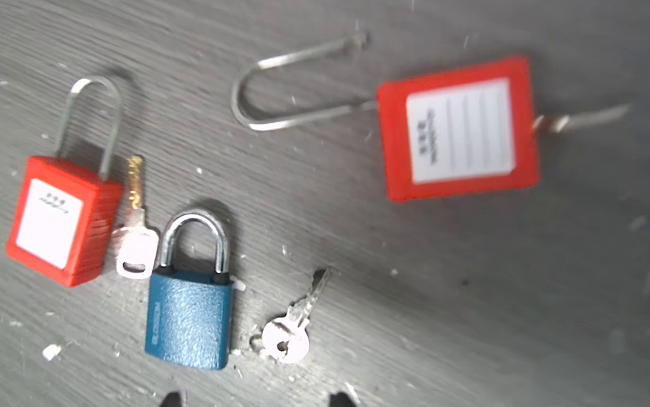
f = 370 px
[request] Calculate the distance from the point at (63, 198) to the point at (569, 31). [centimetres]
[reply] 20.4
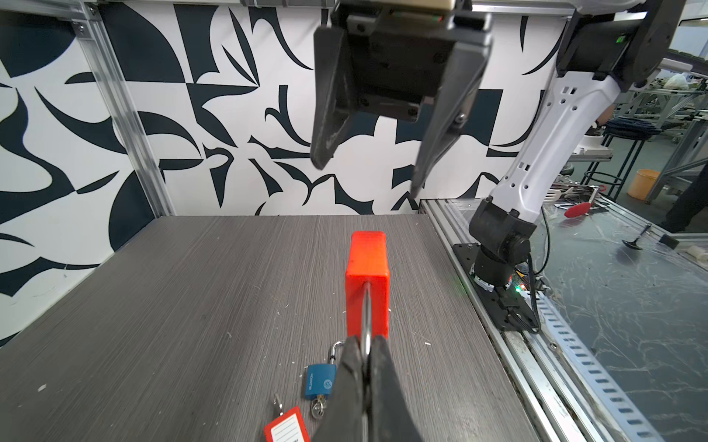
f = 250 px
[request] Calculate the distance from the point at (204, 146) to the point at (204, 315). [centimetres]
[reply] 41.4
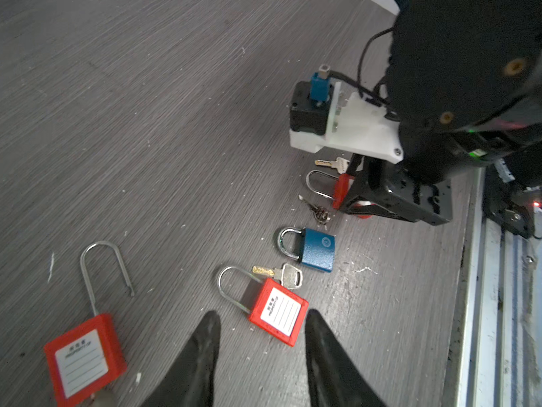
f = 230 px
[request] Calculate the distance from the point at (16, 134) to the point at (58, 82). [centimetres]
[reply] 7.4
